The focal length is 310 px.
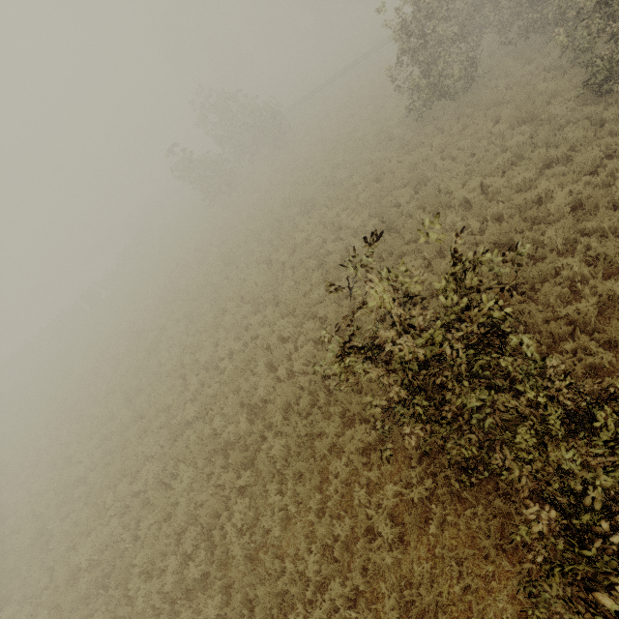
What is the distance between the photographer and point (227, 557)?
7.64 metres

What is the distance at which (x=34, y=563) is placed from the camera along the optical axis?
11227mm

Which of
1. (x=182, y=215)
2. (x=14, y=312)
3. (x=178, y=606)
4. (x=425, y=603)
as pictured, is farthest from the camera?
(x=14, y=312)

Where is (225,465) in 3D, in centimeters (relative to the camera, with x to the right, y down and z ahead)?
(-252, 470, 931)

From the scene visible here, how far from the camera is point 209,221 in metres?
25.5

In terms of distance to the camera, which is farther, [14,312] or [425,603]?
[14,312]

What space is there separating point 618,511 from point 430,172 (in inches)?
481

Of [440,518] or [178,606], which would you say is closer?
[440,518]

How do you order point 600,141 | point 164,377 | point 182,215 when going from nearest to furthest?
point 600,141, point 164,377, point 182,215

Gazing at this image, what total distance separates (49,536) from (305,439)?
1195cm

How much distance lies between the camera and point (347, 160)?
1781cm

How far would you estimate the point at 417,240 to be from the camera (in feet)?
35.7

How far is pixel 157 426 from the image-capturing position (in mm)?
11812

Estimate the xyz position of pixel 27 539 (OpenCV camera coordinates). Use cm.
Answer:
(-1083, 883, 1189)

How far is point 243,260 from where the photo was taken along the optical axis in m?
17.4

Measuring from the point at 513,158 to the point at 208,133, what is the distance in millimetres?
24195

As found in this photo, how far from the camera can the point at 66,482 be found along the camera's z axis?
13.2 m

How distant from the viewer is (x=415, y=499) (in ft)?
18.7

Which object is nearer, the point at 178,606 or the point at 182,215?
the point at 178,606

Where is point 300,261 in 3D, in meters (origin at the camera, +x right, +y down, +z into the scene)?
(-0.41, -2.16, 13.94)

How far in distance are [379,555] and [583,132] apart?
12773 millimetres

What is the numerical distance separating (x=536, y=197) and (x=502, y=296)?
22.3ft
